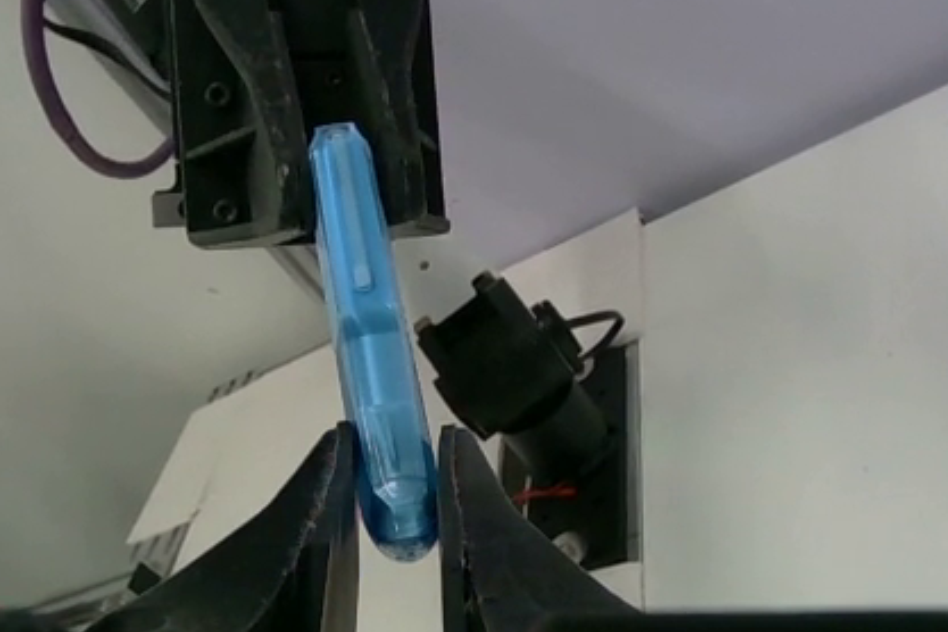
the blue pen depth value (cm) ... 14
